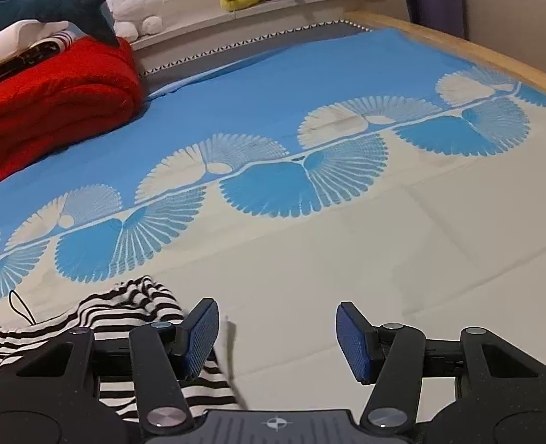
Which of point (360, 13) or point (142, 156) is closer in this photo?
point (142, 156)

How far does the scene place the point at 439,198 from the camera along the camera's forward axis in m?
0.42

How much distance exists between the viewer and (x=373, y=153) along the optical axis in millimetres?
539

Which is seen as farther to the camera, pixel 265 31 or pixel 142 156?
pixel 265 31

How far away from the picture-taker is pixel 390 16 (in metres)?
1.28

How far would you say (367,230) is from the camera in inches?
16.26

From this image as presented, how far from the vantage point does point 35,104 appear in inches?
31.44

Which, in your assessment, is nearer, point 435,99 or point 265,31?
point 435,99

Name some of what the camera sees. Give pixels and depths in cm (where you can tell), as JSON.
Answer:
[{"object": "red blanket", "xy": [56, 105], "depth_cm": 82.6}, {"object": "striped garment", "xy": [121, 310]}, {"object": "bedsheet", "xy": [457, 235], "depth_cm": 36.4}]

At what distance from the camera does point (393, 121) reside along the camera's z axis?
1.964ft

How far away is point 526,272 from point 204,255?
0.36m

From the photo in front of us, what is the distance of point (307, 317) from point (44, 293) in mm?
383

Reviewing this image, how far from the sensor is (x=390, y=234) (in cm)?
39.7

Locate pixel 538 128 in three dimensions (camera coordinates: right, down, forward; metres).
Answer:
(0.424, -0.149, 0.477)

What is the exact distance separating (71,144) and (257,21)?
2.674ft

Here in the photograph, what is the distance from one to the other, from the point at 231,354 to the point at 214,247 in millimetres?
160

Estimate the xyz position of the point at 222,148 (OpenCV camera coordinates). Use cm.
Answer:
(-9.0, -13.2, 65.9)

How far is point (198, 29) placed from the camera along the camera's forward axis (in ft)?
4.03
